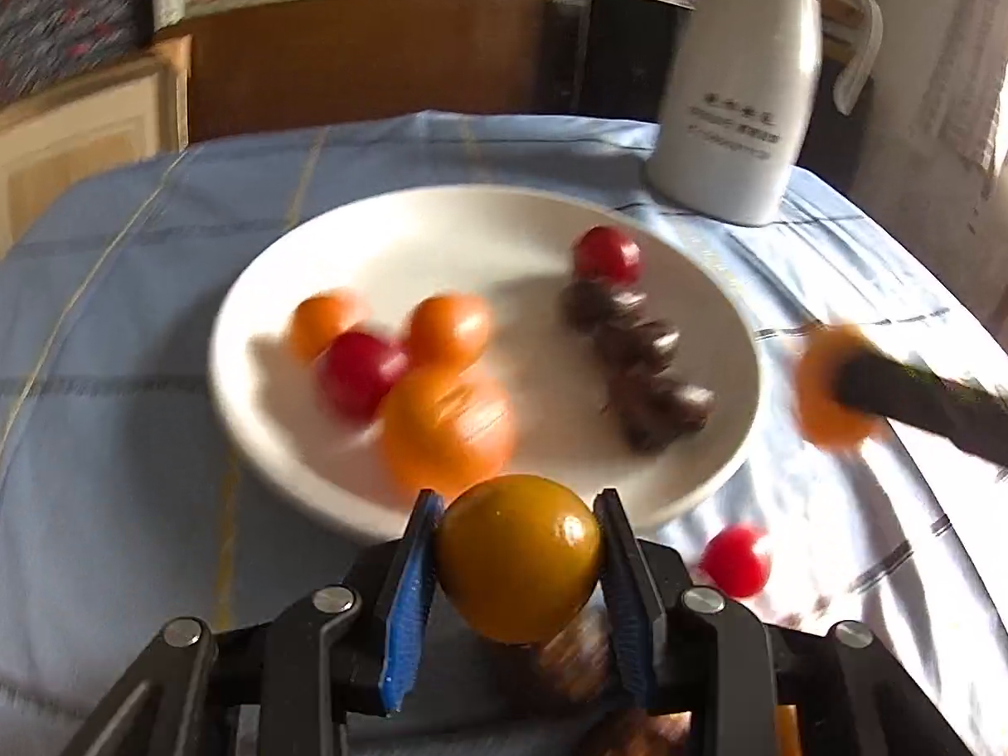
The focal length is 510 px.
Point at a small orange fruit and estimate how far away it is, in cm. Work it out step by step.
Position in the image: (448, 325)
Opposite edges: (408, 327), (490, 332)
Size in pixels = √((490 − 408)² + (332 − 327)²) = 82 px
Real size ≈ 3.6 cm
Depth = focal length × real size ÷ size in pixels = 510 × 3.6 ÷ 82 = 22.4 cm
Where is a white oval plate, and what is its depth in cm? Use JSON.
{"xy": [498, 243], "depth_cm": 31.6}
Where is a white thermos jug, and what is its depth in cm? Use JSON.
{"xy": [738, 100], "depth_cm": 35.3}
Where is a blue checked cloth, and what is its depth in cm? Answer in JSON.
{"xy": [125, 497], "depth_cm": 16.7}
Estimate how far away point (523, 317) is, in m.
0.271
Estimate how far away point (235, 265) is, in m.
0.291
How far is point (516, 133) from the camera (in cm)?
51.3
